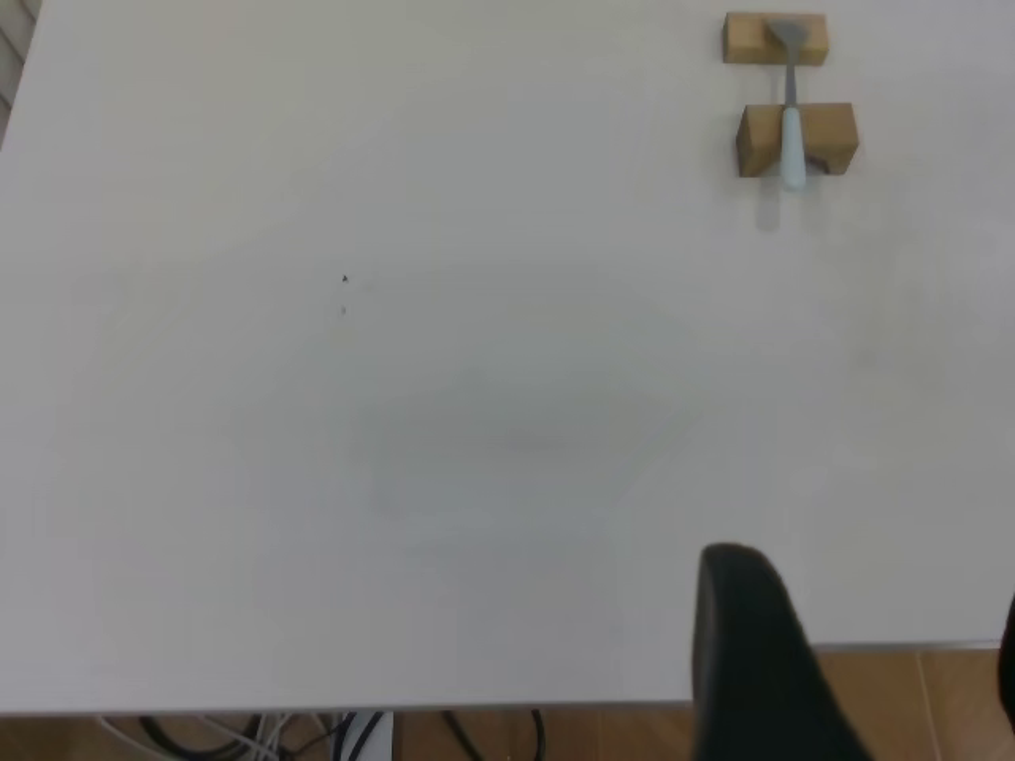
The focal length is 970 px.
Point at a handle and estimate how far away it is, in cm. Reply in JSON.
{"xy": [790, 167], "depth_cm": 55.1}
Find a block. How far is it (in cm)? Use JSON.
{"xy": [749, 43], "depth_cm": 60.8}
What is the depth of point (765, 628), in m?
0.103
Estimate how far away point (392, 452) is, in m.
0.512
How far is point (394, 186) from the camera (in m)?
0.584
